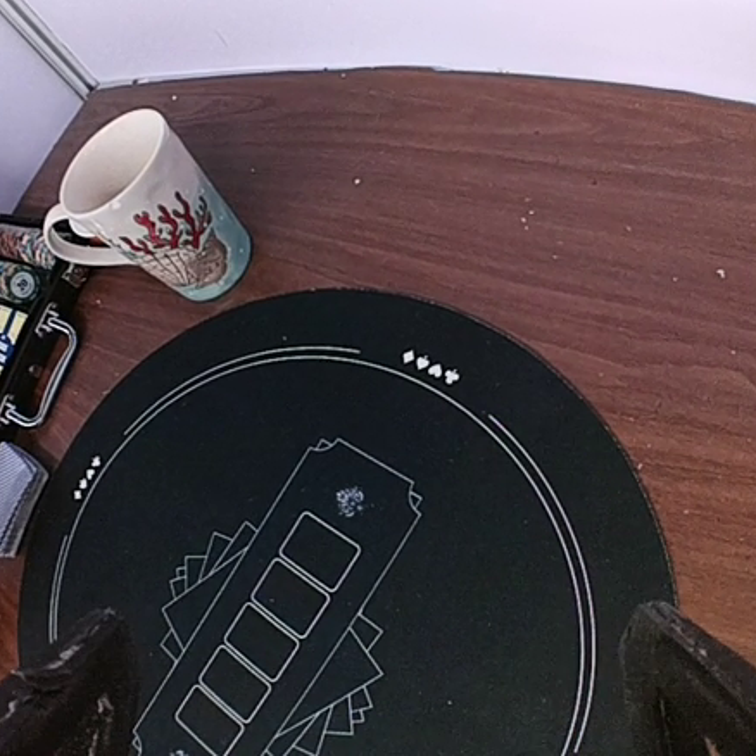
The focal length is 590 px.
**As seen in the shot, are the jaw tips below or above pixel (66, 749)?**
The jaw tips appear above pixel (66, 749) in the shot.

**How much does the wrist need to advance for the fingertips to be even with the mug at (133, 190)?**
Along the gripper's pointing direction, the mug at (133, 190) lies ahead of the fingertips by 28.6 centimetres.

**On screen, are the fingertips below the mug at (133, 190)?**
Yes.

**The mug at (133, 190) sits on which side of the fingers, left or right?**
To bring the tool in line with the mug at (133, 190), nudge it left.

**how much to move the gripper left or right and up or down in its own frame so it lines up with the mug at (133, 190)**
Aligning the claw with the mug at (133, 190) in gripper coordinates takes 15.0 centimetres left and 3.7 centimetres up.

